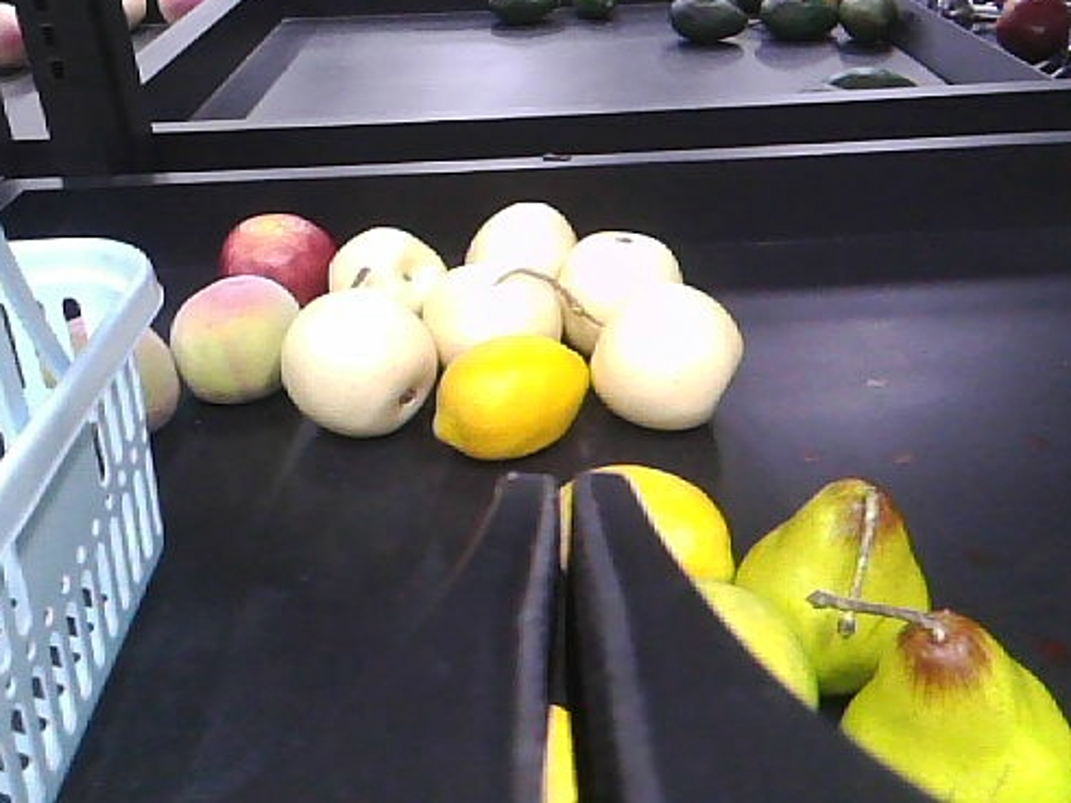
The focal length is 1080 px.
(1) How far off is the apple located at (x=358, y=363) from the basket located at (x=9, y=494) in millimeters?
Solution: approx. 262 mm
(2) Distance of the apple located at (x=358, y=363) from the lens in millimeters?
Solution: approx. 585 mm
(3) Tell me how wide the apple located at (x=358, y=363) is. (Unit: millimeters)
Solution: approx. 86 mm
